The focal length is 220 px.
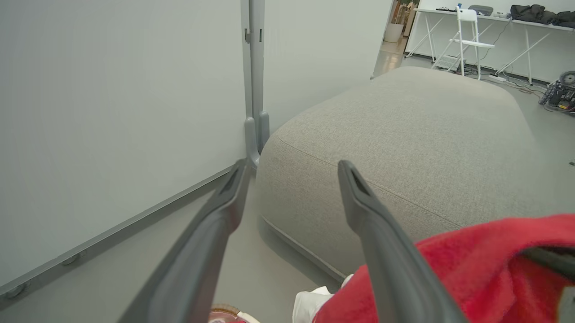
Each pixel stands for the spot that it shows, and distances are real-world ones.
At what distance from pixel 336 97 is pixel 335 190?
0.347m

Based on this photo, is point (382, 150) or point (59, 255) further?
point (59, 255)

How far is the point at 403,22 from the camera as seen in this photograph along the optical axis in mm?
4140

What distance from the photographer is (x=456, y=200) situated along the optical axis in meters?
0.312

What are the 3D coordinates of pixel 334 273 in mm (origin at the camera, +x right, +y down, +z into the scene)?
(99, 249, 458)

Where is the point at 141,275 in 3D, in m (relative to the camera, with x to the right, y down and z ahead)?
(-0.344, 0.285, 0.506)

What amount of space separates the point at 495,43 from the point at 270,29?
3827 millimetres

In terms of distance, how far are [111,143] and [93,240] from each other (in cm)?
24.4

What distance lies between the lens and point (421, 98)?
0.584 m

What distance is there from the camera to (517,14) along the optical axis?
2.516 metres

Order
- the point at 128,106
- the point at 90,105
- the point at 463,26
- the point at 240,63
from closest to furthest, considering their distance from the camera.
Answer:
the point at 90,105
the point at 128,106
the point at 240,63
the point at 463,26

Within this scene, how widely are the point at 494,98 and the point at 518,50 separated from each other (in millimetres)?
3332

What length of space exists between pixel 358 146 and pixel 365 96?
0.832 ft

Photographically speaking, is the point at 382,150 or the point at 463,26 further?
the point at 463,26

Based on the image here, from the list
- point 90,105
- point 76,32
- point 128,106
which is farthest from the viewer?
point 128,106

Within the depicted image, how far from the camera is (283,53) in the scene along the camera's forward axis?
72.1 centimetres

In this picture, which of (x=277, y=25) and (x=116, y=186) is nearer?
(x=116, y=186)

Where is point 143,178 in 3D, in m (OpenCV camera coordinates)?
(-0.353, 0.059, 0.536)

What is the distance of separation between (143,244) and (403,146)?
2.184ft

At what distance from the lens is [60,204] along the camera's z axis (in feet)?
1.372

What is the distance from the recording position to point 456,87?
2.384ft

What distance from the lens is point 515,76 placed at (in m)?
2.834

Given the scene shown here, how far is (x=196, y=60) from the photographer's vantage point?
0.517 metres
